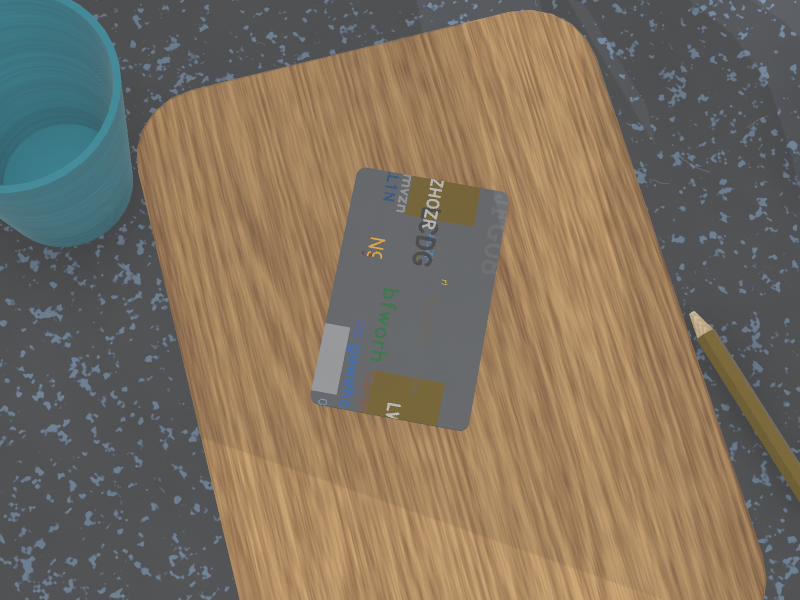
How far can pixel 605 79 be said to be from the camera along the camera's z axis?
2.267 feet

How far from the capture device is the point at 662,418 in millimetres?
499

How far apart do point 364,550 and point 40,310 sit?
0.788ft

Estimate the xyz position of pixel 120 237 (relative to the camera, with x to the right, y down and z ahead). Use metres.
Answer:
(-0.125, -0.028, 0.669)

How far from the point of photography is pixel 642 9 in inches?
27.60

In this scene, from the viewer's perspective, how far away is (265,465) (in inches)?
19.44

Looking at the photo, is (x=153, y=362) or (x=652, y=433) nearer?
(x=652, y=433)

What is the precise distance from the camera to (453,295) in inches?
20.05

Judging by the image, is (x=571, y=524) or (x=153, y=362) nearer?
(x=571, y=524)

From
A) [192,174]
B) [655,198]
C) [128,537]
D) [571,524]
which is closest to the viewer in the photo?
[571,524]

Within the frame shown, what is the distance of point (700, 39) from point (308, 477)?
12.66 inches

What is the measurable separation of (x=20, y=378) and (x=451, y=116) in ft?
0.794

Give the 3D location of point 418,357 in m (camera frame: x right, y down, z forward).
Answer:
(0.006, 0.019, 0.503)

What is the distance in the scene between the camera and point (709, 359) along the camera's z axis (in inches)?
25.57

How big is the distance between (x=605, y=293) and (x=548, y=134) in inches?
2.41

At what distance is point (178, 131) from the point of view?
52.6cm

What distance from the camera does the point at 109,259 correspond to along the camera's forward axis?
66.6cm
